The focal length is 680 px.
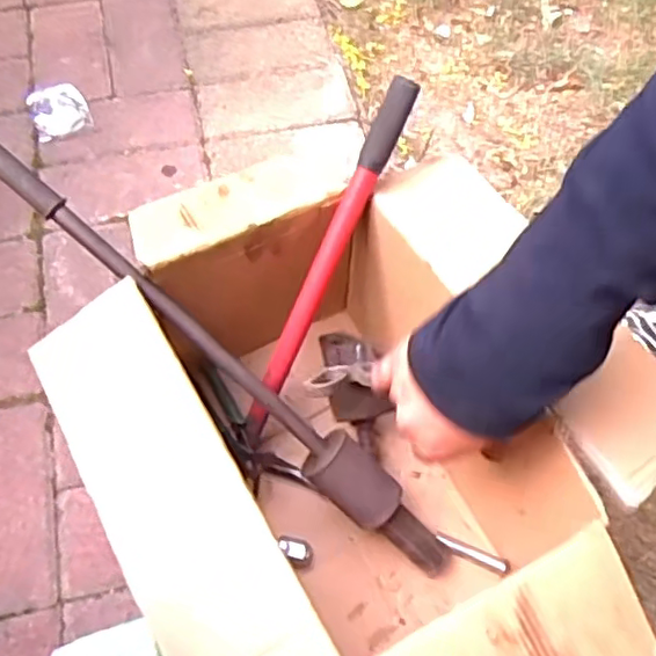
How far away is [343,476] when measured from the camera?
566 mm

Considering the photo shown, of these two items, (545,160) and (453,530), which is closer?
(453,530)

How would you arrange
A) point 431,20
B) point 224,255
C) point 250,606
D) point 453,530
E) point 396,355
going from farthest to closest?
point 431,20 > point 453,530 > point 224,255 > point 396,355 > point 250,606

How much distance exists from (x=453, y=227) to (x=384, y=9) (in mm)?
585

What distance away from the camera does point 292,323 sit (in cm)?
58.6

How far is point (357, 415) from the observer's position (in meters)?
0.600

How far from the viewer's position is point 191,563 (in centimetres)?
42.4

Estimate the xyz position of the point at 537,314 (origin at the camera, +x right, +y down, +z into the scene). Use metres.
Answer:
(0.113, -0.007, 0.369)

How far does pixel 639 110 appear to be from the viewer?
0.354 meters

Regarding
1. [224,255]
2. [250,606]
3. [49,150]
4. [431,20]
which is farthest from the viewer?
[431,20]

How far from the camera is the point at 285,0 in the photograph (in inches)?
38.45

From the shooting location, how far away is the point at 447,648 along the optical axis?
39.7cm

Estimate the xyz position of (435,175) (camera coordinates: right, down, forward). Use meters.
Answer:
(0.090, -0.127, 0.572)

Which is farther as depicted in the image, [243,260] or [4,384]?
[4,384]

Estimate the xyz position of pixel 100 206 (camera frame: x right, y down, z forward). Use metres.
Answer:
(-0.266, -0.141, 0.797)

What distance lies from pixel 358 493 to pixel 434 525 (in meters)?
0.109

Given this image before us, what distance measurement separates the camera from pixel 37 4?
95.3cm

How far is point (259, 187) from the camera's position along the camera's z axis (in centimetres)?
59.4

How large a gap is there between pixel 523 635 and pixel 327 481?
0.670 ft

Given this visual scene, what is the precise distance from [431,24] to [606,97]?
0.267 metres

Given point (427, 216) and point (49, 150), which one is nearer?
point (427, 216)

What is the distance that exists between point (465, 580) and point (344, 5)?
0.802 m

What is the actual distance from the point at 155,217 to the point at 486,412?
0.319 m
